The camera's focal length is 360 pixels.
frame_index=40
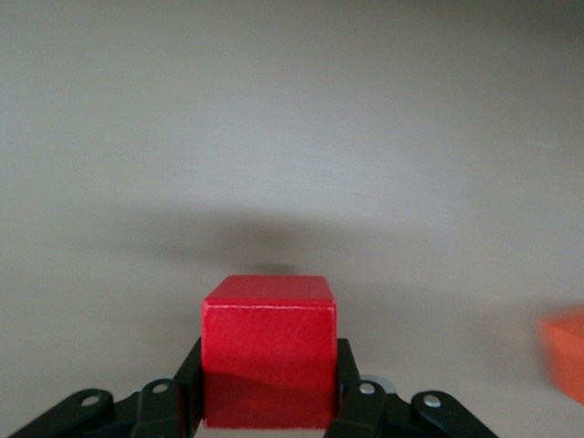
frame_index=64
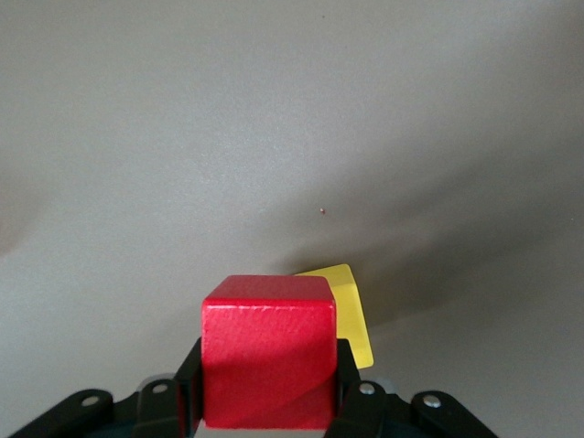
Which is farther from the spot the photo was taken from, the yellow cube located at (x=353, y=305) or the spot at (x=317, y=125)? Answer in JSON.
{"result": "spot at (x=317, y=125)"}
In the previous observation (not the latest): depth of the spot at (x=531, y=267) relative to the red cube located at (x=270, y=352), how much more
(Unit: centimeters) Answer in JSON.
{"result_cm": 11.5}
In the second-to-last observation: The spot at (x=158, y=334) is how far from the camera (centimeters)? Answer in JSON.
{"result_cm": 23.9}
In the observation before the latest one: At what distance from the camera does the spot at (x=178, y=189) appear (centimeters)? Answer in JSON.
{"result_cm": 23.5}
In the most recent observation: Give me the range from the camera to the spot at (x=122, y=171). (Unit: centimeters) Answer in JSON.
{"result_cm": 24.4}
